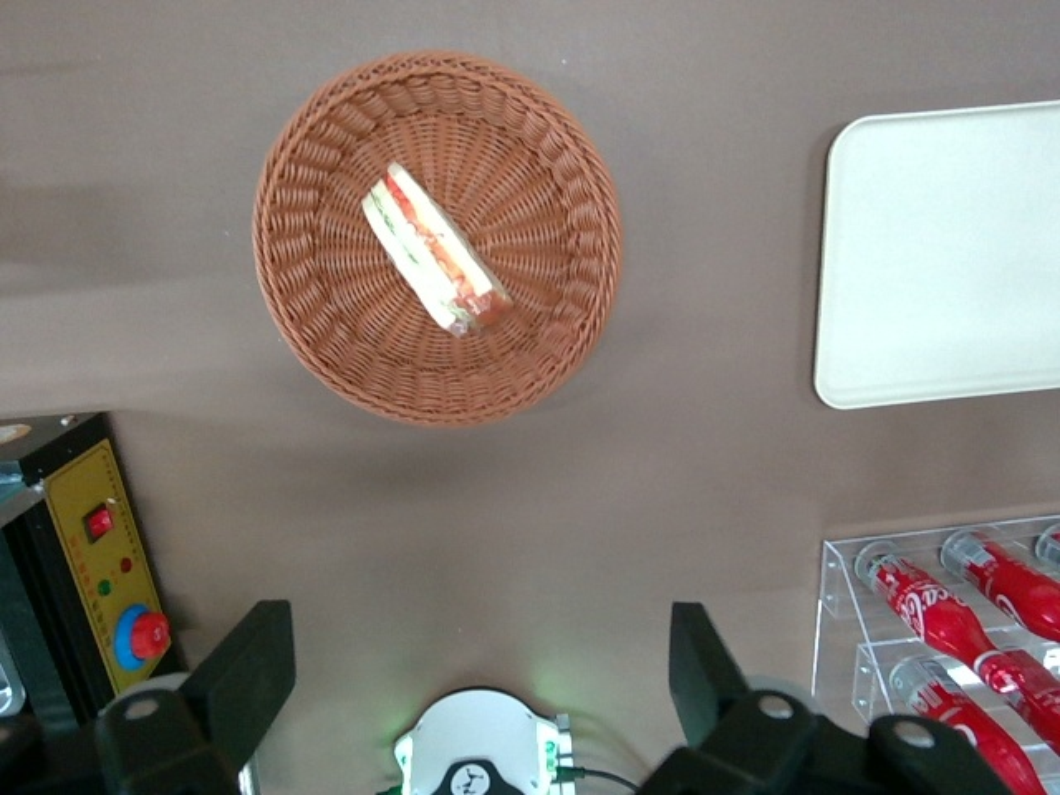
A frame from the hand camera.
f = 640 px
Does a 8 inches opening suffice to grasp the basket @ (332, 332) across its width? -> no
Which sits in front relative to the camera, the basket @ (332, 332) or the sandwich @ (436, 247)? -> the sandwich
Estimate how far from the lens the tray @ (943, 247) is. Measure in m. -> 0.599 metres
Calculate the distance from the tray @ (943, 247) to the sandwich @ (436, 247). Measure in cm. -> 47.4 centimetres
